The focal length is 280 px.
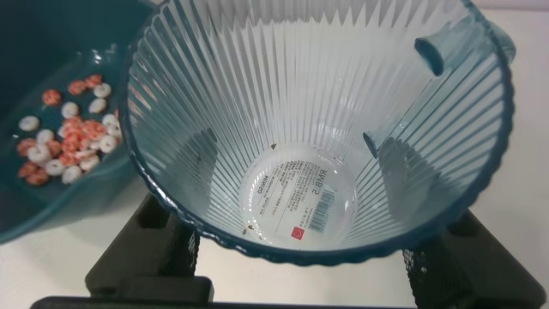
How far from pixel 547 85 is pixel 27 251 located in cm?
50.9

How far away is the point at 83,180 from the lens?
162mm

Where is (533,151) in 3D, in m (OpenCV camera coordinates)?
(0.238, -0.006, 0.251)

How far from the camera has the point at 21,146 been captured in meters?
0.259

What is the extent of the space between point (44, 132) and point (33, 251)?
109mm

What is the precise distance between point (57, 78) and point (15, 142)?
75 millimetres

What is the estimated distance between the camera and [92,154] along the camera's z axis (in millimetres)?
253

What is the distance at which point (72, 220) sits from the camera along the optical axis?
216 millimetres

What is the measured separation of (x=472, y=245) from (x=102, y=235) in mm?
257

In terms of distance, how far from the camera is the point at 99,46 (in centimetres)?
29.4

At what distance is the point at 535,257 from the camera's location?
21.5cm

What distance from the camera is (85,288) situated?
0.215 m

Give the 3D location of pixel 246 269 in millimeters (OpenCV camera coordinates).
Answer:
(-20, 88, 218)

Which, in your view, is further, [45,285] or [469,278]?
[45,285]

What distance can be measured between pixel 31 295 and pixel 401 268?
28.9cm

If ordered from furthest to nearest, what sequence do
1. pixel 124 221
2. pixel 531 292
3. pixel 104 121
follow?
1. pixel 104 121
2. pixel 124 221
3. pixel 531 292

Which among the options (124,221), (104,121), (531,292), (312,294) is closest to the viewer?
(531,292)

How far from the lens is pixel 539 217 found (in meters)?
0.227

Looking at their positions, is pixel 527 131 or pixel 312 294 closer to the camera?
pixel 312 294

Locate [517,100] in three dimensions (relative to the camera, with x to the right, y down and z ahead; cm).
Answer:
(24.4, -5.7, 27.4)

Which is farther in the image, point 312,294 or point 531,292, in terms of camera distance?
point 312,294

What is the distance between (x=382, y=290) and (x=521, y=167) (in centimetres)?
17.0

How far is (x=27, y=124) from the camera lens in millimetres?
269
